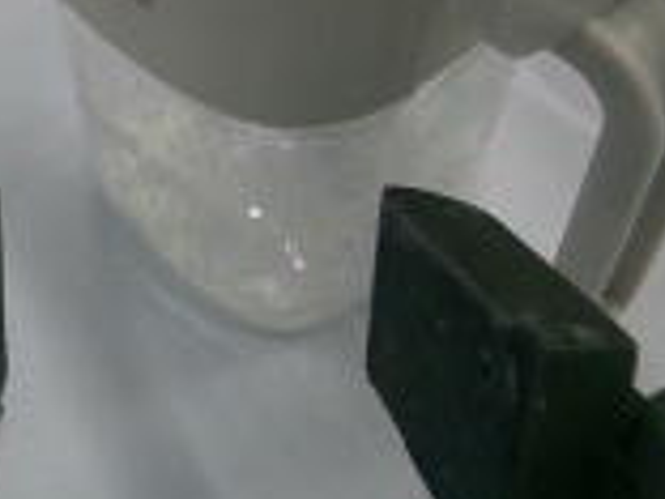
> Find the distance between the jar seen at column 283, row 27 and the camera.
Roughly 12.2 centimetres.
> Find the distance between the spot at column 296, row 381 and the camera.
Roughly 18.8 centimetres.
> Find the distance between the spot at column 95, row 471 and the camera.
Roughly 17.3 centimetres.
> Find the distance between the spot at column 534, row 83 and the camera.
Roughly 23.4 centimetres.
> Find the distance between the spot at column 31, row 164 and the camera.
Roughly 21.2 centimetres.
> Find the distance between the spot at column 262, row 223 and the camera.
Roughly 16.8 centimetres.
